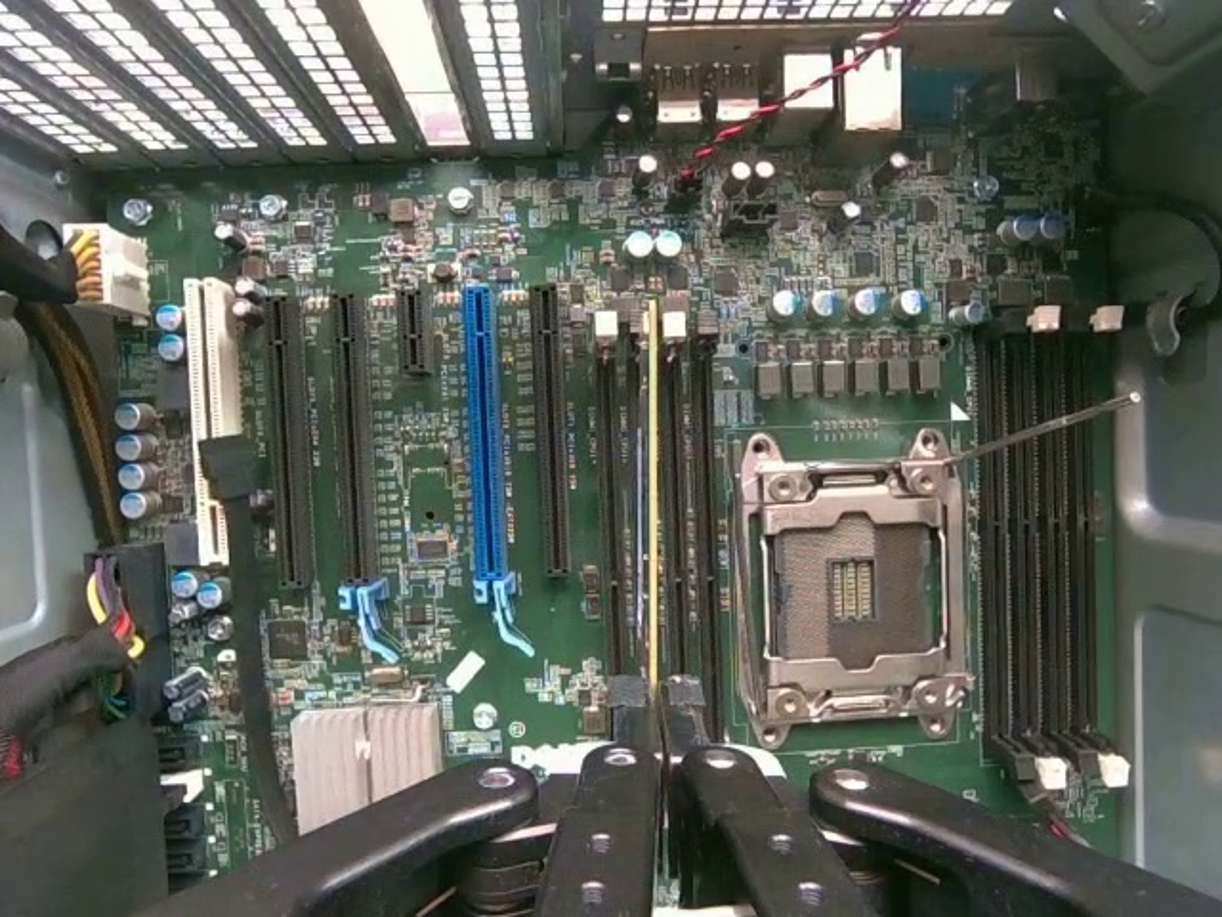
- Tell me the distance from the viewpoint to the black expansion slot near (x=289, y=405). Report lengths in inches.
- Around 9.1 inches.
